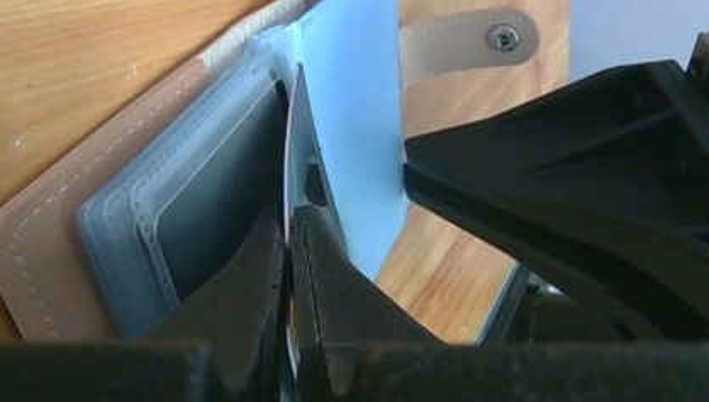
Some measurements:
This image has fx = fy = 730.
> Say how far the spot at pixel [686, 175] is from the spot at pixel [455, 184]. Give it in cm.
6.3
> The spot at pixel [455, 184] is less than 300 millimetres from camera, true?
Yes.
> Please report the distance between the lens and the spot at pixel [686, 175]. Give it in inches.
8.2
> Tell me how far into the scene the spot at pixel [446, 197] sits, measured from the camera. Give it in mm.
237
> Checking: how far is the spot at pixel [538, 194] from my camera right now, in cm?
21.3
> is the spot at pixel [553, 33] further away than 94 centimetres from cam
No.
